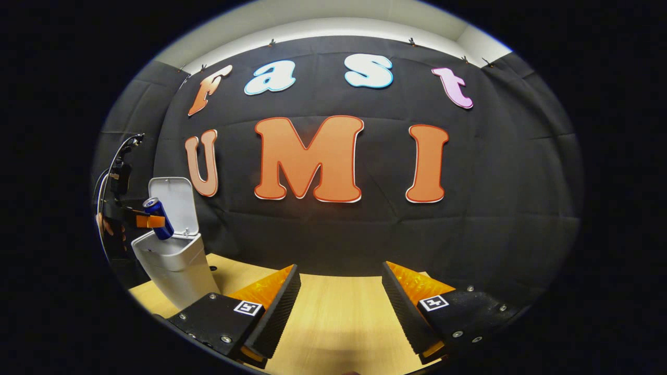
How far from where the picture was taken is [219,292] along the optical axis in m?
0.366

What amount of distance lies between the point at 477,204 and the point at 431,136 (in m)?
0.370

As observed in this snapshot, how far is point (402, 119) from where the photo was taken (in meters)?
0.465

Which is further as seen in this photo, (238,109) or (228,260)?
(228,260)

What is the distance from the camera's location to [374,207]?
20.26 inches

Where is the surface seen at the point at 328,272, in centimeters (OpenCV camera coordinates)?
(-2.6, 35.9, 58.4)

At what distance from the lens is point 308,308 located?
1.276ft

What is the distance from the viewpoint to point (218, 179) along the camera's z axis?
20.98 inches

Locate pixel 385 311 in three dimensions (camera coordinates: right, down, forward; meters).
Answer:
(0.155, 0.417, 0.366)

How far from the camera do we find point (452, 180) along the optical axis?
0.487 meters

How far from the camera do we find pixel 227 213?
1.813 ft

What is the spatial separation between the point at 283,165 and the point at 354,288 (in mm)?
545

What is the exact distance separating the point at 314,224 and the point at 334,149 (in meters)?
0.279

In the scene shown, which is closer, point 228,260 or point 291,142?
point 291,142

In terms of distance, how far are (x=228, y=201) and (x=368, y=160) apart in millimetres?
532

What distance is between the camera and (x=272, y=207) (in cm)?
53.1

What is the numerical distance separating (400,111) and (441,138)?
17.8 cm

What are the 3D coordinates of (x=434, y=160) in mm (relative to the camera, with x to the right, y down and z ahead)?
(335, -120, 479)

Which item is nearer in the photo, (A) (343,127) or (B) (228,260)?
(A) (343,127)

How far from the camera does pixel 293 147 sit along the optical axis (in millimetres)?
488

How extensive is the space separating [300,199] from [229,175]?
29.8cm
